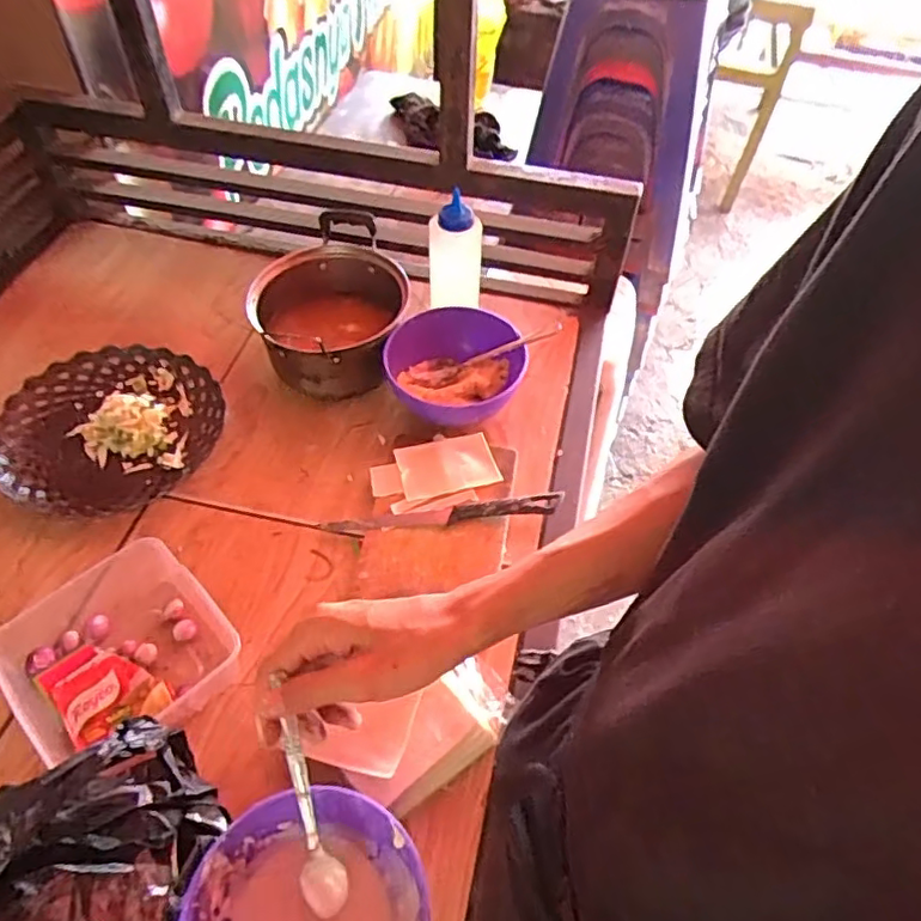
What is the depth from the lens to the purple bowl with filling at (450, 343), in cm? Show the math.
Opposite edges: (382, 362), (528, 362)
Real size across the view ≈ 16.1 cm
Size in pixels = 528 - 382 = 146 px
Focal length ≈ 690 px
Distance = focal length × real size / size in pixels = 690 × 16.1 / 146 = 76.1 cm
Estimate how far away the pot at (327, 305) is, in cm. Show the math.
Opposite edges: (328, 209), (328, 400)
Real size across the view ≈ 22.4 cm
Size in pixels = 400 - 209 = 191 px
Distance = focal length × real size / size in pixels = 690 × 22.4 / 191 = 80.9 cm
